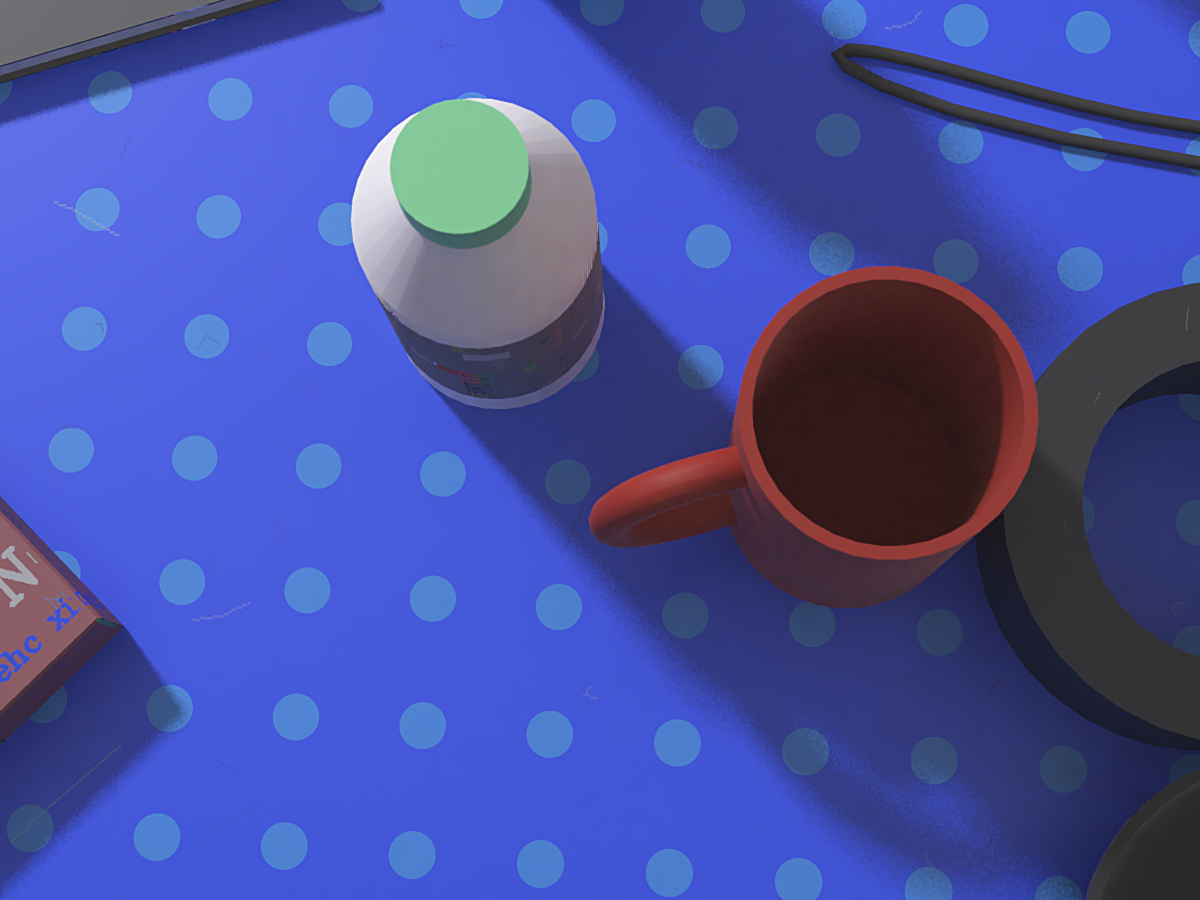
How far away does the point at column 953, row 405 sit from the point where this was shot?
566 millimeters
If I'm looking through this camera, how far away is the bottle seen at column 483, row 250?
492 millimeters
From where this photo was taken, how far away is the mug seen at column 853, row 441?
595 millimeters
